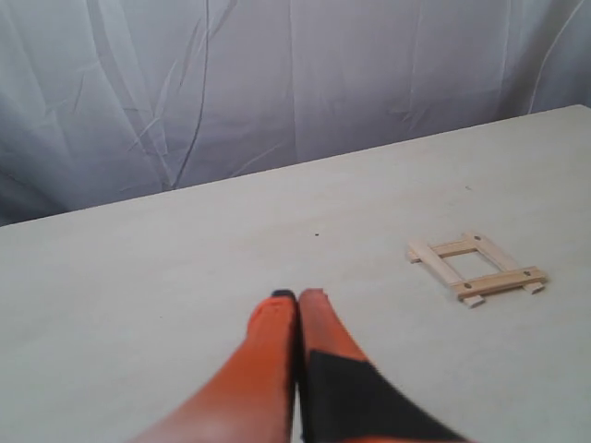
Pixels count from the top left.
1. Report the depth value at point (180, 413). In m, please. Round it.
0.07
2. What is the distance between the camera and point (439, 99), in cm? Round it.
96
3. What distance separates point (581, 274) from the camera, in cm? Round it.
54
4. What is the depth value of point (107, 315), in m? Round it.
0.49
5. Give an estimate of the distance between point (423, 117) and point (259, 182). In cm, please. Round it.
44
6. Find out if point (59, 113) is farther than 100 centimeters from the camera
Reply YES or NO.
NO
